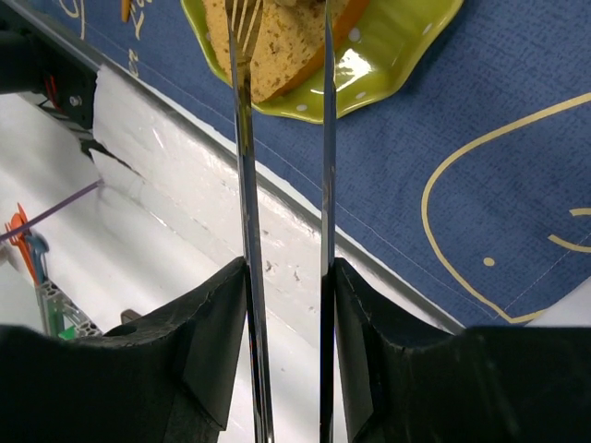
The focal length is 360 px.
[request] How far is the green plate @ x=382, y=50 displaced sideways from the gripper fingers? Round it.
[reply] 0.05 m to the right
[request] Does the TCP fall short of the green plate after 0.2 m along its heading? True or false?
[reply] false
